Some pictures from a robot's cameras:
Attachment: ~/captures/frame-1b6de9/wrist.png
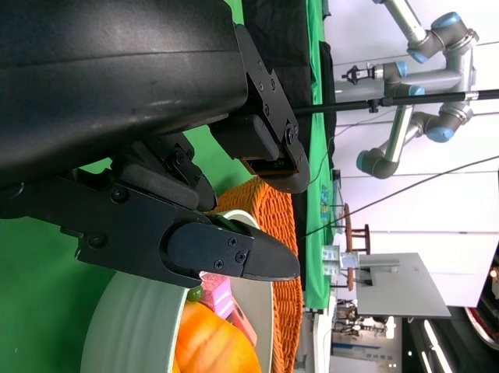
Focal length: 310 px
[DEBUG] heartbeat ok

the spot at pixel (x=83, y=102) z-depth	0.06 m
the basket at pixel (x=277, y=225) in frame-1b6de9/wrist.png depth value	0.49 m
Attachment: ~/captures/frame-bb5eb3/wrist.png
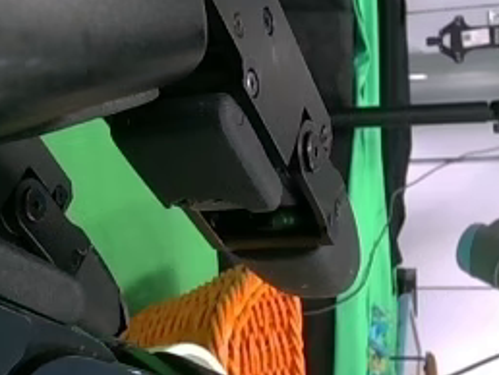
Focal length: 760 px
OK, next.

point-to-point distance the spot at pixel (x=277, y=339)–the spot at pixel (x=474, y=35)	1.18 m
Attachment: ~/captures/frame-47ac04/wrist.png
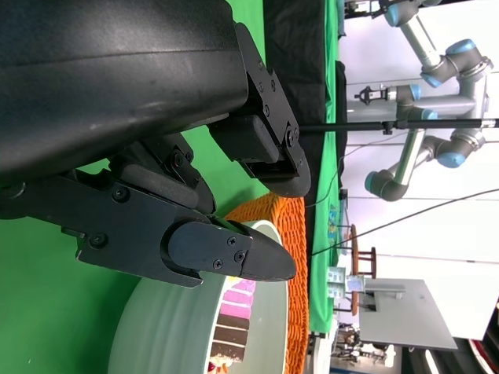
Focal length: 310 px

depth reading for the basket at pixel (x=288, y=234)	0.49 m
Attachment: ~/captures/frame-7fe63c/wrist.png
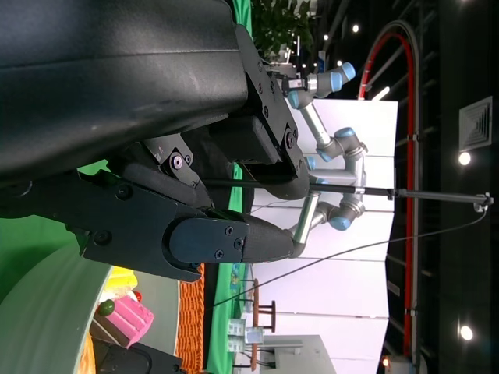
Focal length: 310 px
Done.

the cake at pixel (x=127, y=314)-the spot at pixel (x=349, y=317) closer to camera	The cake at pixel (x=127, y=314)
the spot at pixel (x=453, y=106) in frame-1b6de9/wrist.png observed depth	1.57 m
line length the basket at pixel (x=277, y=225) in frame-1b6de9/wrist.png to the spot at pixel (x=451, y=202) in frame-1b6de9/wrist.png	2.01 m
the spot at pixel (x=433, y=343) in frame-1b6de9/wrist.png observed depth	5.48 m
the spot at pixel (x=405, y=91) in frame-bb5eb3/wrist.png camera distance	1.36 m
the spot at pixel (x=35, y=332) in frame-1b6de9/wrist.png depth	0.17 m
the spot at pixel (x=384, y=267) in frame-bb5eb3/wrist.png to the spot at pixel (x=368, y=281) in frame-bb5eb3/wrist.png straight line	0.13 m
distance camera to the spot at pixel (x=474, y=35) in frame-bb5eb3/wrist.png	1.51 m
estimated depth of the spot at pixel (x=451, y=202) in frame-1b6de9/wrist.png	2.04 m
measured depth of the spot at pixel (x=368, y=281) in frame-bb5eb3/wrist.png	1.01 m
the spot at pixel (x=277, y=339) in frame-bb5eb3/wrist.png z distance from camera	0.47 m
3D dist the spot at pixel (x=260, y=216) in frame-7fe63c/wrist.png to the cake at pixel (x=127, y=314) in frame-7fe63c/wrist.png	1.97 m
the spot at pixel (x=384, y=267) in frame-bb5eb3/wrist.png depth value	1.14 m
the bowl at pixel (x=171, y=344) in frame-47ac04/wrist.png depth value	0.15 m
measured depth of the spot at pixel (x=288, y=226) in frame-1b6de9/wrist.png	0.50 m
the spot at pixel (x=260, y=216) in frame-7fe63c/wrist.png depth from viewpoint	2.23 m
